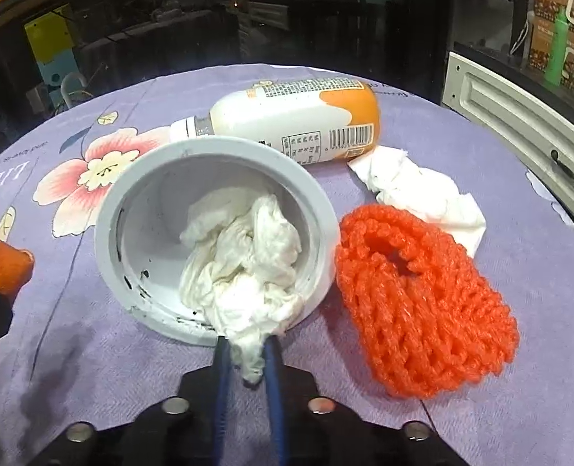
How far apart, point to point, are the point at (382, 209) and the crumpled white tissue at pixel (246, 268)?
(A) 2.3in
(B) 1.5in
(A) 2.3in
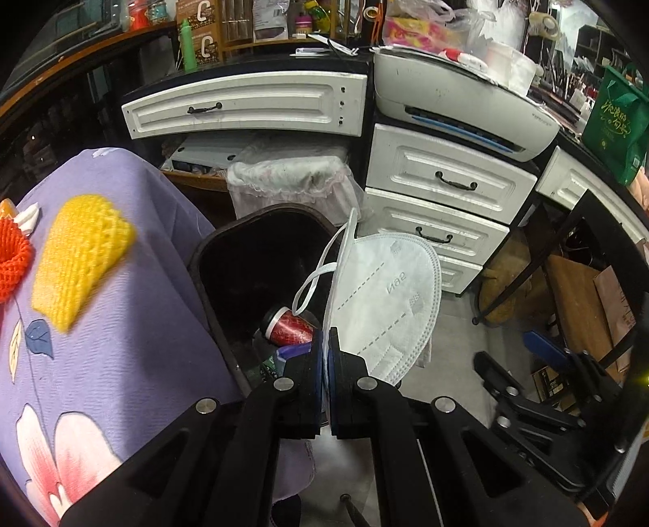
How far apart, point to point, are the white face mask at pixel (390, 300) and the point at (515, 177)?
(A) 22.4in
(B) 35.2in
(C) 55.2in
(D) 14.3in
(A) 22.4in
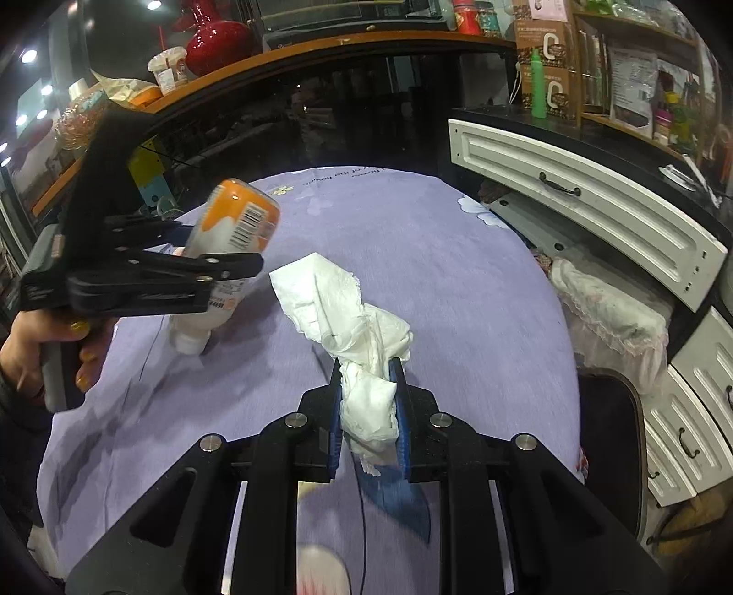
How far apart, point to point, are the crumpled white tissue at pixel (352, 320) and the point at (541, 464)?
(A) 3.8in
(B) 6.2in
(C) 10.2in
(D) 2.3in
(A) 3.8in
